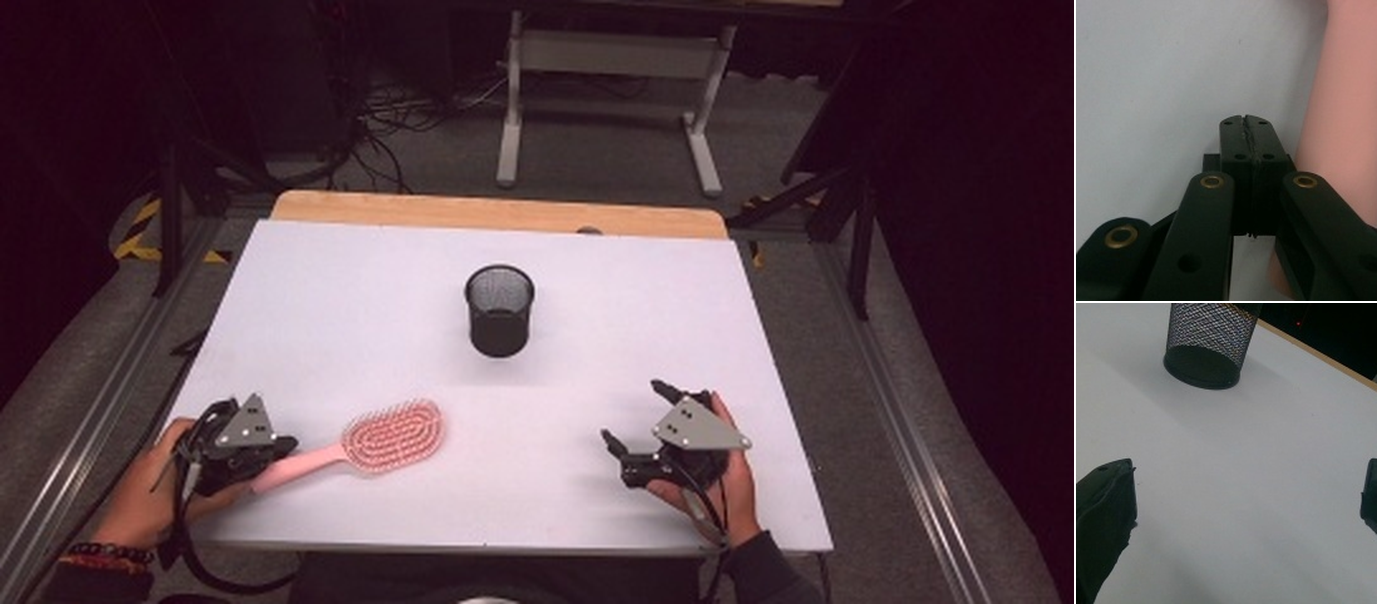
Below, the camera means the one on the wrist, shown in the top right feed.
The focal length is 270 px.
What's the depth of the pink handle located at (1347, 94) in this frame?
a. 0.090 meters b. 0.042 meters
a. 0.090 meters
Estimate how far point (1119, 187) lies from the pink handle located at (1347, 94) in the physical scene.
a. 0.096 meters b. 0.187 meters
a. 0.096 meters
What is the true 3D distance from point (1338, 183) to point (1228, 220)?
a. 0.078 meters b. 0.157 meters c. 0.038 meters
c. 0.038 meters
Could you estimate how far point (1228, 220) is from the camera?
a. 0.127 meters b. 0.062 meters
b. 0.062 meters
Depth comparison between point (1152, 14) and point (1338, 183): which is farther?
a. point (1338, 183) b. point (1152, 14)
b. point (1152, 14)
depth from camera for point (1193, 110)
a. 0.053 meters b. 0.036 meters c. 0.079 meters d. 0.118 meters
d. 0.118 meters
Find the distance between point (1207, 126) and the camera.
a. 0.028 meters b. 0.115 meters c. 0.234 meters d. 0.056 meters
b. 0.115 meters
